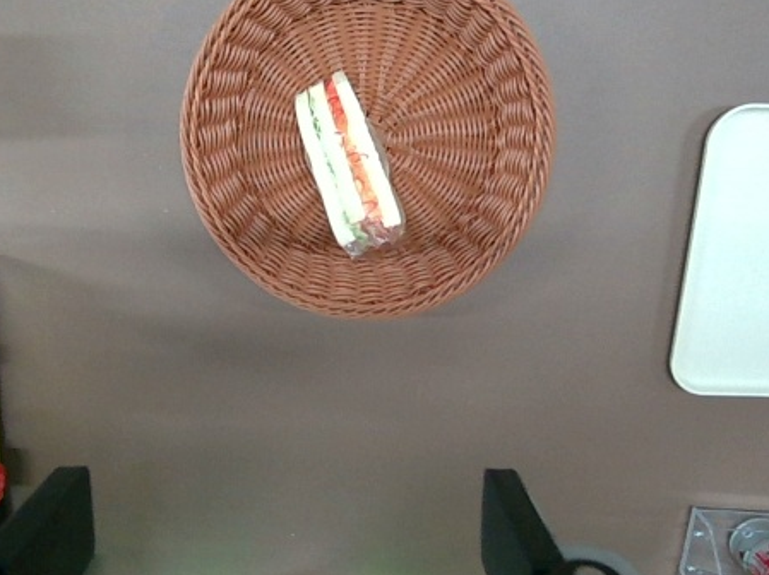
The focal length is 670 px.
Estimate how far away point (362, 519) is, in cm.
68.1
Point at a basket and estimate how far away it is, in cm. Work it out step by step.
Position in the image: (442, 60)
Opposite edges: (182, 129), (554, 129)
Apparent span = 554 - 182 = 372 px
Physical span ~ 29.1 cm
Distance from the camera = focal length * physical span / apparent span = 670 * 29.1 / 372 = 52.4 cm
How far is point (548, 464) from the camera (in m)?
0.66
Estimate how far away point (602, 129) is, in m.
0.57
